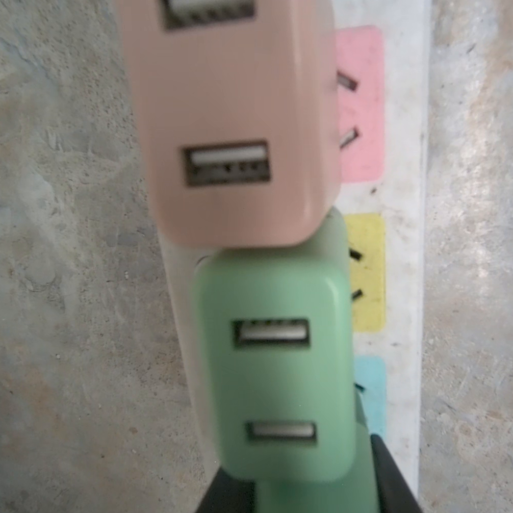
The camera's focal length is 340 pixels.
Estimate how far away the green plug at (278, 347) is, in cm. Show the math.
Physical size ≈ 2.4 cm
Edge pixels: (202, 351), (351, 344)
Size in pixels = √((351 - 202)² + (351 - 344)²) = 149 px
Depth = focal length · physical size / size in pixels = 340 · 2.4 / 149 = 5.5 cm
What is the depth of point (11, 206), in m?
0.135
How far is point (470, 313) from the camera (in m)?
0.131
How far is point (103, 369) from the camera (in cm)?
15.4
